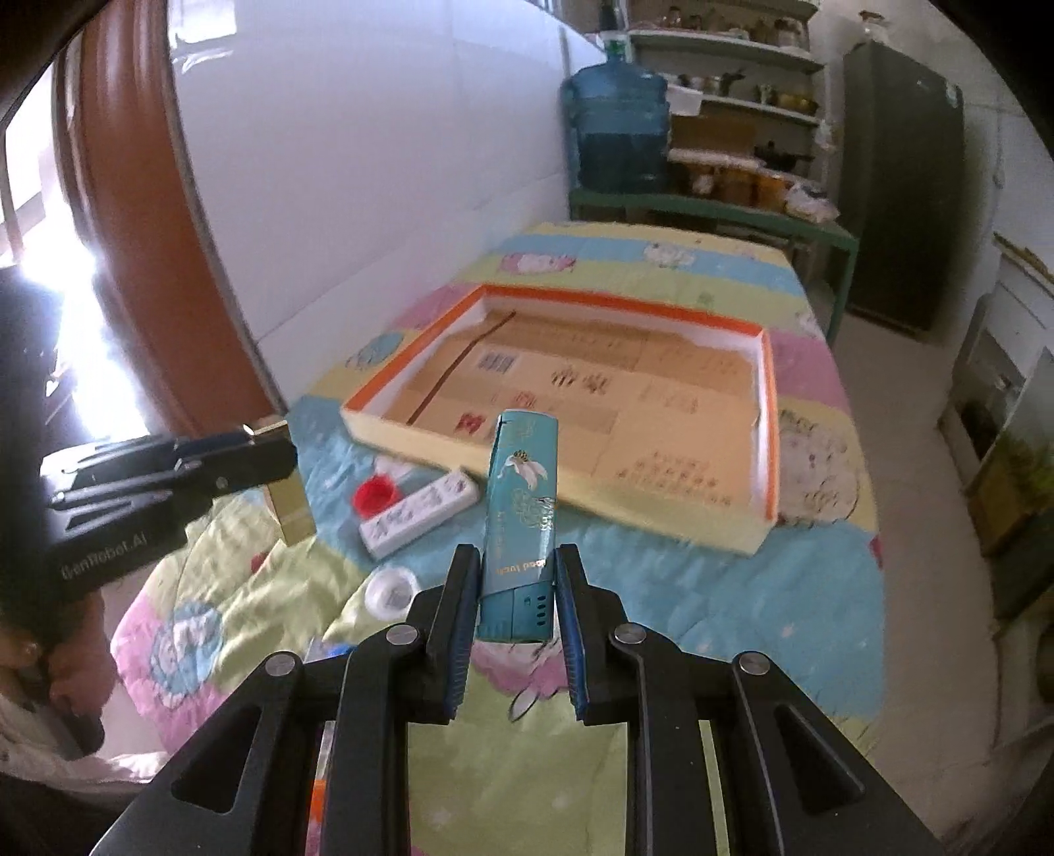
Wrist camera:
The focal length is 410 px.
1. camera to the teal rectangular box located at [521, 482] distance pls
130 millimeters
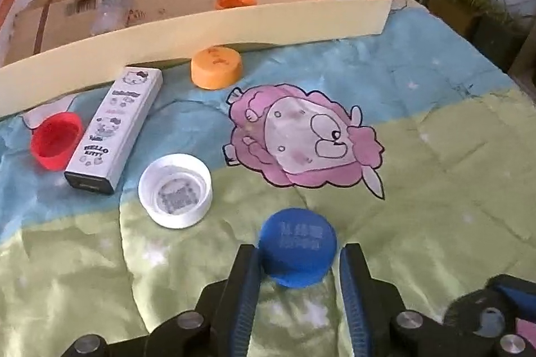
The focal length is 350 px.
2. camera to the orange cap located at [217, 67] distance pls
180 millimeters
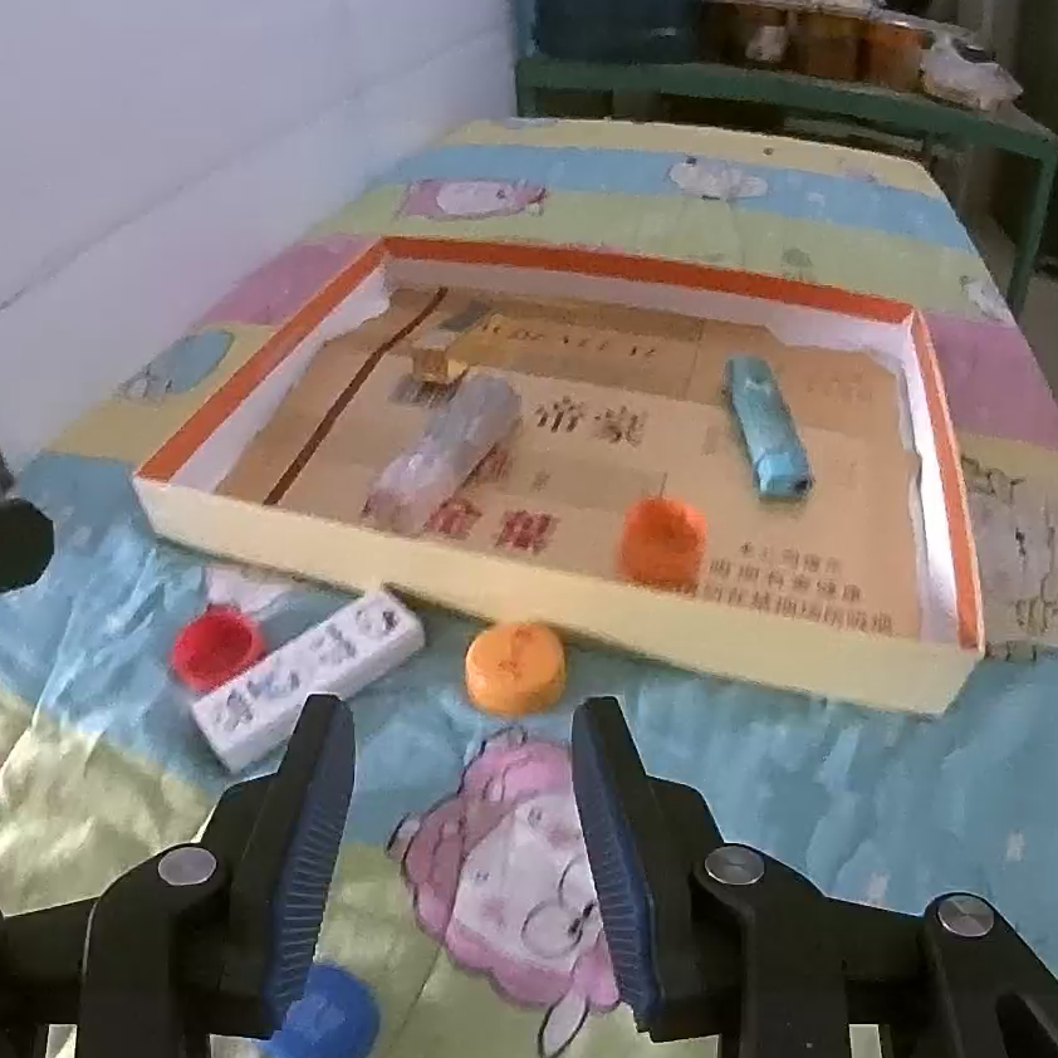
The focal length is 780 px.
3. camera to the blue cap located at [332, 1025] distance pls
151 millimeters
